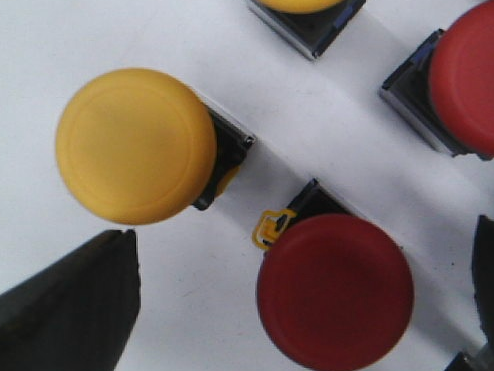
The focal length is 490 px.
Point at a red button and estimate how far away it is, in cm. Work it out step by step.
Pixel: (336, 283)
Edge pixels: (257, 293), (413, 293)
Size in the image = 413 − 257 = 156 px
Actual size ≈ 3.8 cm
Depth = focal length × actual size ÷ size in the image = 490 × 3.8 ÷ 156 = 11.9 cm
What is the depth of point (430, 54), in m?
0.148
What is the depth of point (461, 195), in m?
0.191
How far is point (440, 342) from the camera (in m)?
0.193
